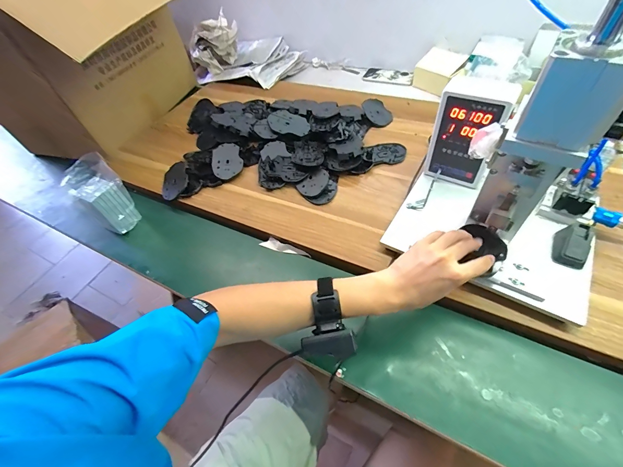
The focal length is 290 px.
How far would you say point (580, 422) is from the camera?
37.8 centimetres

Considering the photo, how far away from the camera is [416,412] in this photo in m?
0.41

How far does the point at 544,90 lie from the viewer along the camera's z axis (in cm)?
26.0

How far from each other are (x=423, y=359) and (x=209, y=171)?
596mm

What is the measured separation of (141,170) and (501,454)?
0.90 meters

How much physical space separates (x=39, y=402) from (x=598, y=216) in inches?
29.20

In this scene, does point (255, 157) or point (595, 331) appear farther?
point (255, 157)

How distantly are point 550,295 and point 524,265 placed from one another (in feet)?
0.17

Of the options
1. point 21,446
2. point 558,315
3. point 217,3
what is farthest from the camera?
point 217,3

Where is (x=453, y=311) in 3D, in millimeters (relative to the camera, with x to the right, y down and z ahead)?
(236, 129, 484)

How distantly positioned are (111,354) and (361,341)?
13.46 inches

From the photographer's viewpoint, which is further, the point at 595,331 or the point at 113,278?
the point at 113,278

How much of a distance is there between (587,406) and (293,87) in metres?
1.03

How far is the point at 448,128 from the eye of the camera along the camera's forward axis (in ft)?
1.74

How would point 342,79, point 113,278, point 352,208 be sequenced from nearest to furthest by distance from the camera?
point 352,208 → point 342,79 → point 113,278

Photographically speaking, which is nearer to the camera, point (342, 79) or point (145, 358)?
point (145, 358)

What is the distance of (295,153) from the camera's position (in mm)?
703

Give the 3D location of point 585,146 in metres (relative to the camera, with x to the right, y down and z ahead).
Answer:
(0.260, -0.083, 0.278)

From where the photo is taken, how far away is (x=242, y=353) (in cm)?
120.5

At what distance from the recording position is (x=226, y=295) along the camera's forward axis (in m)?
0.38

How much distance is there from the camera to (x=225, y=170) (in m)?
0.70

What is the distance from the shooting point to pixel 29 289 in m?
1.58

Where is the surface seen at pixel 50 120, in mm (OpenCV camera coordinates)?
(-765, -332, 856)
